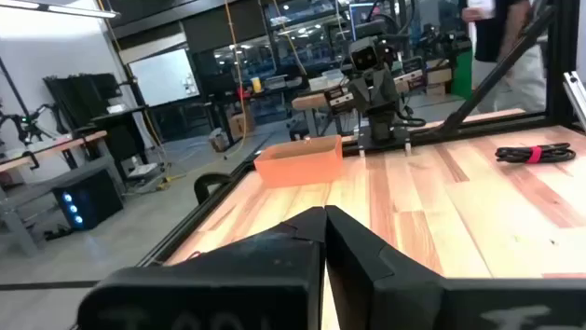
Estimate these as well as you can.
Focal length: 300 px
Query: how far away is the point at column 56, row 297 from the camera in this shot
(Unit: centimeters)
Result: 193.8 centimeters.
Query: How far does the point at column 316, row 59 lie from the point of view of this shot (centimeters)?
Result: 441.9 centimeters.
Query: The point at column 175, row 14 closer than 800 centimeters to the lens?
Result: Yes.
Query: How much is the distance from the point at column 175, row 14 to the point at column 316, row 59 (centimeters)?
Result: 226.9 centimeters.
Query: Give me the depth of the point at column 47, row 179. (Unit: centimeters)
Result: 324.3 centimeters.
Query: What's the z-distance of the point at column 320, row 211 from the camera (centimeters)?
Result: 10.0 centimeters.
